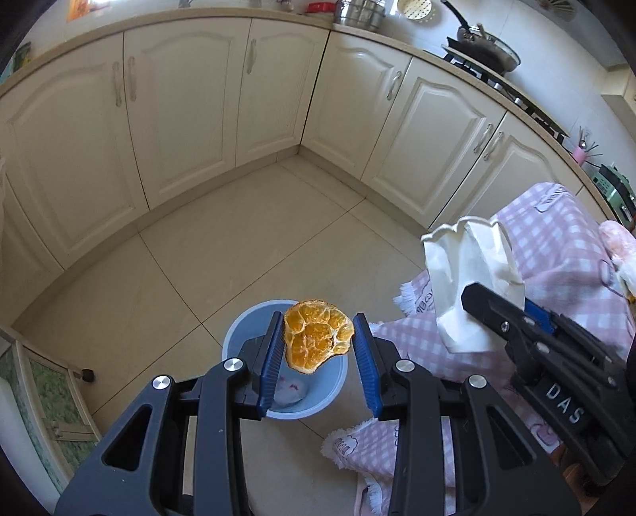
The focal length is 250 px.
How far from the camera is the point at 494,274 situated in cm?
11.7

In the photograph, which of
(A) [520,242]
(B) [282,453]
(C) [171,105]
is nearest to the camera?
(A) [520,242]

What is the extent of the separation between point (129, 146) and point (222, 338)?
65.7cm

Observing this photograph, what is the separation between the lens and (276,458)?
1.598ft

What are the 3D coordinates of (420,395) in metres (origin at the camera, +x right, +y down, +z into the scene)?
(0.031, 0.040, 0.060)

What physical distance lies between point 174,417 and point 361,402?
0.710 m

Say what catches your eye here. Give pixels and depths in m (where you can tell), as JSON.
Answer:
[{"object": "tiled floor", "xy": [239, 238], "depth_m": 0.882}, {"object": "pink checked tablecloth", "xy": [557, 246]}, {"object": "orange peel", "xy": [317, 335], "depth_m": 0.112}, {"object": "pale blue bin", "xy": [239, 337]}]

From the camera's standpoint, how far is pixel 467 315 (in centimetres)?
12.5

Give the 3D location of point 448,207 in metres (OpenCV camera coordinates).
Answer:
(0.556, -0.220, 0.926)

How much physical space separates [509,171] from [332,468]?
1133mm

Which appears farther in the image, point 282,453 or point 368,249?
point 368,249

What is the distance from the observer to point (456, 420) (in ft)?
0.185

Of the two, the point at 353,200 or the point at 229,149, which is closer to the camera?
the point at 229,149

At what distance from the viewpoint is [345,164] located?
1149mm

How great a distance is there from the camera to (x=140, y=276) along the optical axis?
2.249ft

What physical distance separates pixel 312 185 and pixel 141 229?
809 millimetres

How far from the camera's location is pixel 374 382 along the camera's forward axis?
0.235ft

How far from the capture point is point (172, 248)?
0.783m
